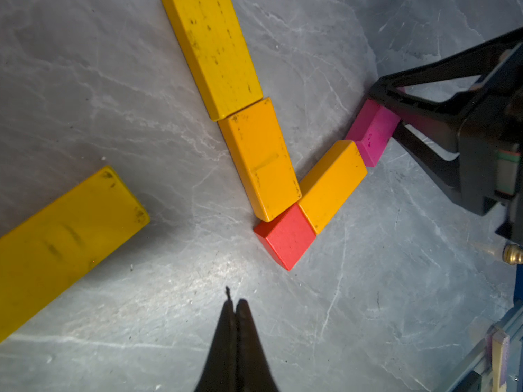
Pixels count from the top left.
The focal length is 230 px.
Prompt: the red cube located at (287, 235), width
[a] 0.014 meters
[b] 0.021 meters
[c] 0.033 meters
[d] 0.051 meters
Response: [c] 0.033 meters

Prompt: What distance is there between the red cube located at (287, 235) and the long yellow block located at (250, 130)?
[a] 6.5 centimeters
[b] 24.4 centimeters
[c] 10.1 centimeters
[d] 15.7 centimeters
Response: [a] 6.5 centimeters

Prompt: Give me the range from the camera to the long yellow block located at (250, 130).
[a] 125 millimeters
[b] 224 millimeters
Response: [a] 125 millimeters

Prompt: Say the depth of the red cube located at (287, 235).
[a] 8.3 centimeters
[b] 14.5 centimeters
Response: [b] 14.5 centimeters

